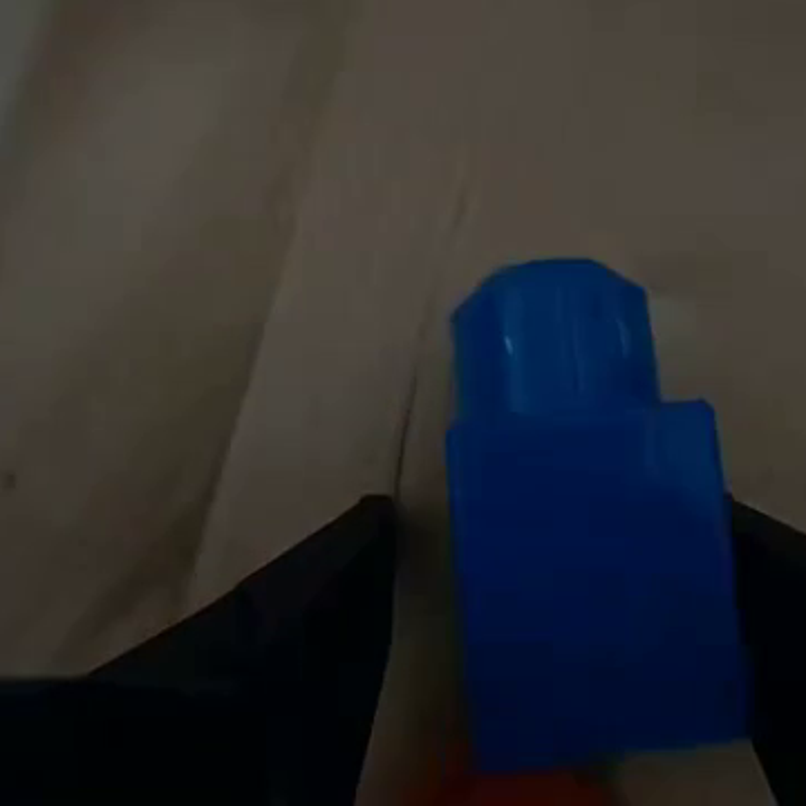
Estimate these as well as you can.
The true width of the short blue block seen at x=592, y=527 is 3 cm.
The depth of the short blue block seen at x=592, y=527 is 8 cm.
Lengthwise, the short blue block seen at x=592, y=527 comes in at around 6 cm.
